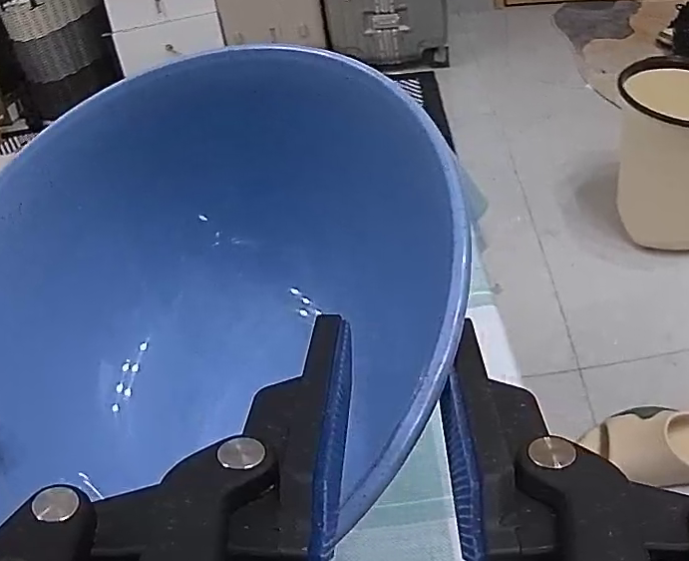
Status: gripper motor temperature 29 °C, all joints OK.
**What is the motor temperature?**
29 °C

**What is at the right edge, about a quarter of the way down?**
It is a cream bin-like container with a dark rim.

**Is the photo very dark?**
No, it's well lit.

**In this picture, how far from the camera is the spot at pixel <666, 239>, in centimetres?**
approx. 114.7 cm

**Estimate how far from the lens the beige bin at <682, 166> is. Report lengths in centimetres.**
approx. 101.2 cm

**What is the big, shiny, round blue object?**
It is a blue bowl.

